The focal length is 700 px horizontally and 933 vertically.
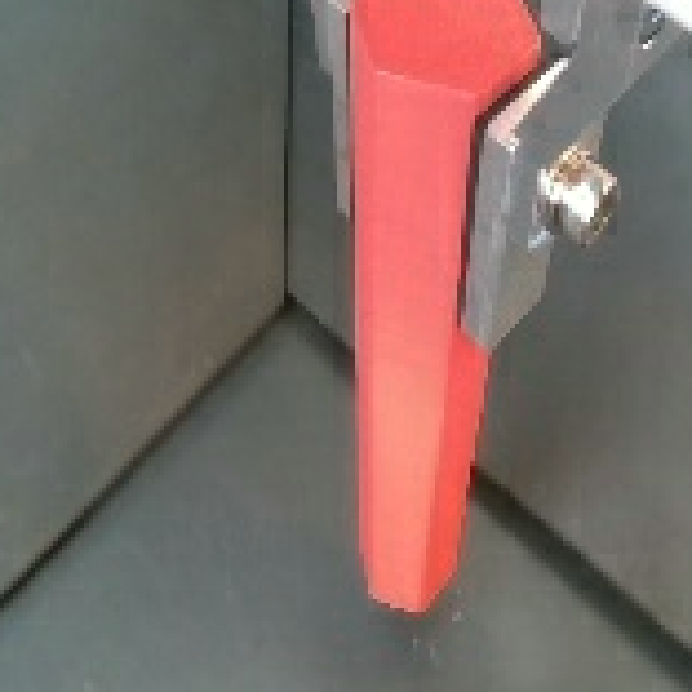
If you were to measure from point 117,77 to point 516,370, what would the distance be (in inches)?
7.26

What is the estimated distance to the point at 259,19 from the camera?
0.33 metres

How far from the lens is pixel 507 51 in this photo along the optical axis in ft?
0.43

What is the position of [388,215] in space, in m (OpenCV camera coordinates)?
(0.009, -0.021, 0.148)

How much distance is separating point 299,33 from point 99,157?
0.10 metres

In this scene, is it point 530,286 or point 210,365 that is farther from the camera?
point 210,365

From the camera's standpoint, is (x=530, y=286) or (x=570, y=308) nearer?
(x=530, y=286)

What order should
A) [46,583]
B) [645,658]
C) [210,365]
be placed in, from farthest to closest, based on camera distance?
[210,365], [46,583], [645,658]

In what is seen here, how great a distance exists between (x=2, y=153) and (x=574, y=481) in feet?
0.77

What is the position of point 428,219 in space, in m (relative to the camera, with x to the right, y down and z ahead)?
(0.017, -0.020, 0.145)

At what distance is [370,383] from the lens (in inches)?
7.12

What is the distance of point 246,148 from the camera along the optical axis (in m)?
0.32

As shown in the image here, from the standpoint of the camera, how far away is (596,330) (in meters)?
0.25

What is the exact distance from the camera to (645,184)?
247 millimetres

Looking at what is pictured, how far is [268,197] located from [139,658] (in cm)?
16.0

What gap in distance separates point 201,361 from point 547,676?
0.17 meters

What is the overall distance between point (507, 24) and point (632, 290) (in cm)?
13.7

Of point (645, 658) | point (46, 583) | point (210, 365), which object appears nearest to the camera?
point (645, 658)

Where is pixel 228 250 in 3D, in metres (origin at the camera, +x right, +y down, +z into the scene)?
(-0.052, -0.032, 0.316)

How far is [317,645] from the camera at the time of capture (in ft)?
0.83

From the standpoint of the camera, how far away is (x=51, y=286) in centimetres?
27.7

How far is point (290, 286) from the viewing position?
33.0 cm
